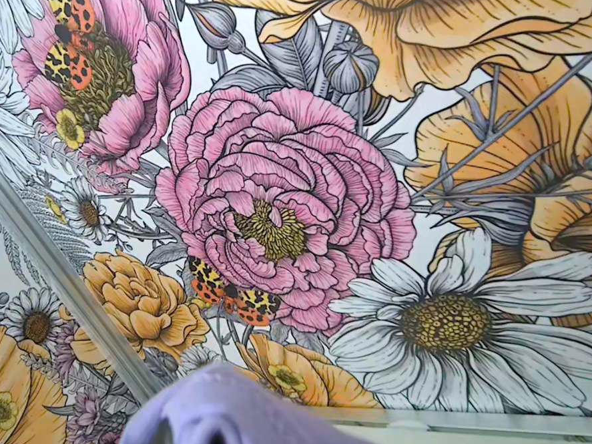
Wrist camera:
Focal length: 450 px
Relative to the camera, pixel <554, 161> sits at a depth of 45.5cm.
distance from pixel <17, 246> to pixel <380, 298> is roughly 64.9cm
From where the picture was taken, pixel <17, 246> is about 76.9cm away.
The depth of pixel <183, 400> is 9.0cm.
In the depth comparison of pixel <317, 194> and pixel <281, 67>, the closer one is pixel <281, 67>.
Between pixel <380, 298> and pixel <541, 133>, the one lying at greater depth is pixel <380, 298>.
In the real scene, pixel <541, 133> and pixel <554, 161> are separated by 2.8cm, point to point.
